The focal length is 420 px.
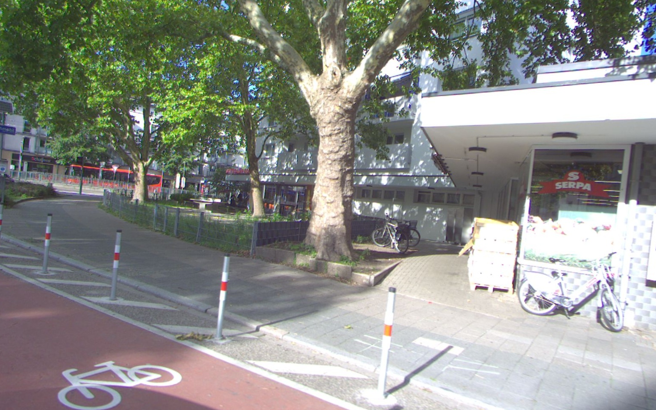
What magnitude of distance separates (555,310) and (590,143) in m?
2.87

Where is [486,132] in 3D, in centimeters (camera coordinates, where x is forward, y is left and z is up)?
(730, -276, 122)

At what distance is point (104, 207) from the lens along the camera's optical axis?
21.8 m

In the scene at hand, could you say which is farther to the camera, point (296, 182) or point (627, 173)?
point (296, 182)

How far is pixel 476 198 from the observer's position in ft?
68.2

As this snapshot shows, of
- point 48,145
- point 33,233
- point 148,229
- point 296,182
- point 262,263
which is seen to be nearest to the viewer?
point 262,263

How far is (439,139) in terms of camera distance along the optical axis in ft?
27.8

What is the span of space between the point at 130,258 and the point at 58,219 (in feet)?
25.2

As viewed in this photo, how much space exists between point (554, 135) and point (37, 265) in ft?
30.0

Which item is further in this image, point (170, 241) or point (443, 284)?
point (170, 241)

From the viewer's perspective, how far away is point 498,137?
7.53 meters

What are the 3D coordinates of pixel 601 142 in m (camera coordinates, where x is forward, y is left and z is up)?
(7.16, -4.68, 1.03)

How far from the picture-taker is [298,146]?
121 feet

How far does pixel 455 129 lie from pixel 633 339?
4129 millimetres

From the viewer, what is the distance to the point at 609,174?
8.97 m

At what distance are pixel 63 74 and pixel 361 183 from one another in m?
16.4

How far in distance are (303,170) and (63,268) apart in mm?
26790

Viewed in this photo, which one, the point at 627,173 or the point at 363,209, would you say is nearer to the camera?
the point at 627,173

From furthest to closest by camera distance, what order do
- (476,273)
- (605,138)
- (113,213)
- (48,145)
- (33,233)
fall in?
(48,145) → (113,213) → (33,233) → (476,273) → (605,138)

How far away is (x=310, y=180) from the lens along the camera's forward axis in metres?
29.6

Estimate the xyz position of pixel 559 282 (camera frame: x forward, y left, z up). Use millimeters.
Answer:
(7046, -3921, -1266)

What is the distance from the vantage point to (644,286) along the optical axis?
270 inches

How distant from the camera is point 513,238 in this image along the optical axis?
8201 millimetres
